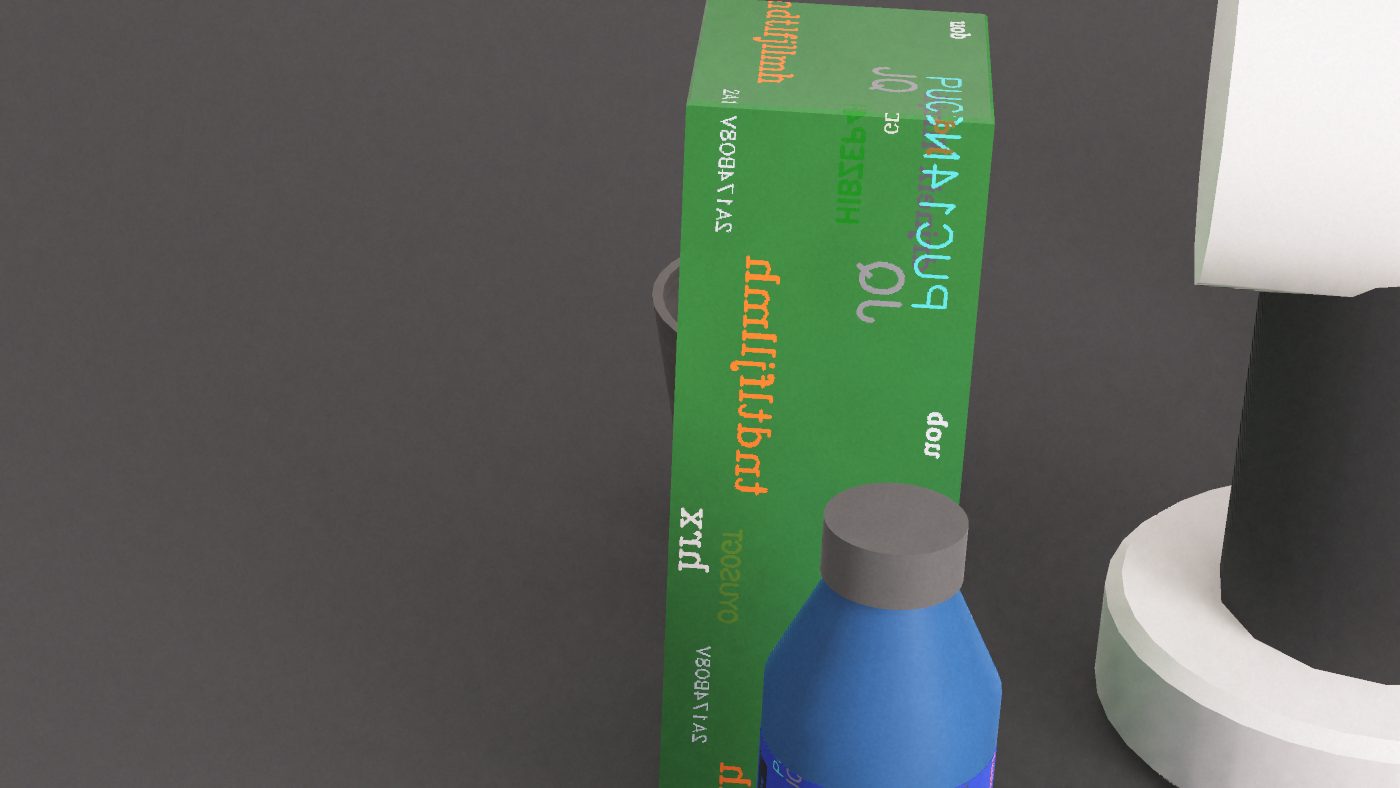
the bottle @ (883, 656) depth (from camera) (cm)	58.3
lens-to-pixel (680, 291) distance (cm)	64.0
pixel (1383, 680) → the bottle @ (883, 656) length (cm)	18.8
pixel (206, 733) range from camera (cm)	73.6
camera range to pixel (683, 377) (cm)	65.0
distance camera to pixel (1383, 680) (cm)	71.4
